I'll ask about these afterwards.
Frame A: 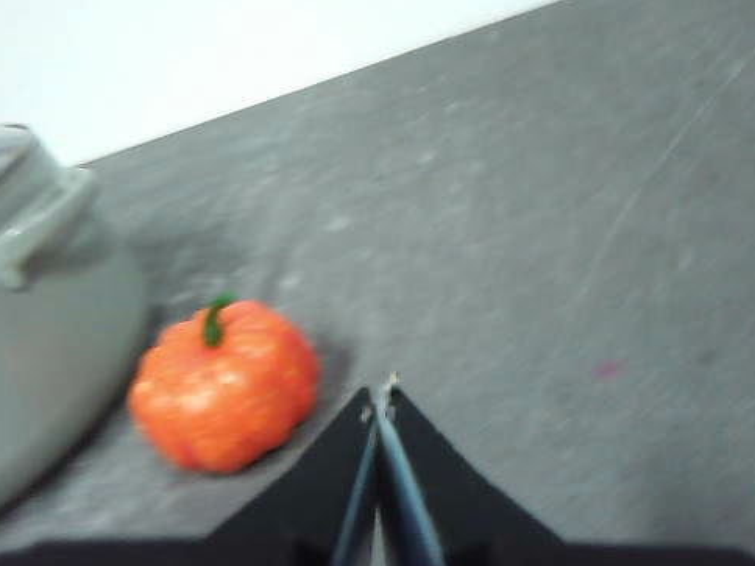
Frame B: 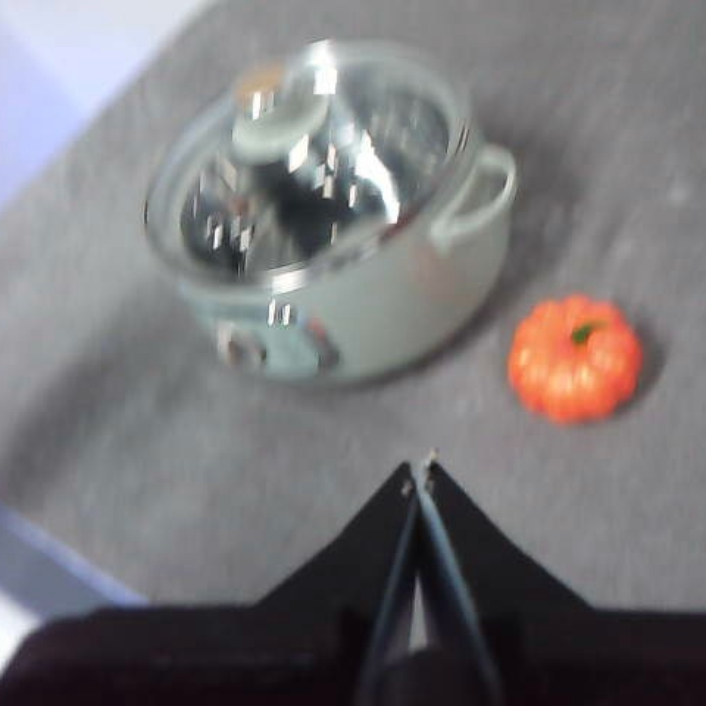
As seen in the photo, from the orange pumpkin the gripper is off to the left.
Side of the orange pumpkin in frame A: left.
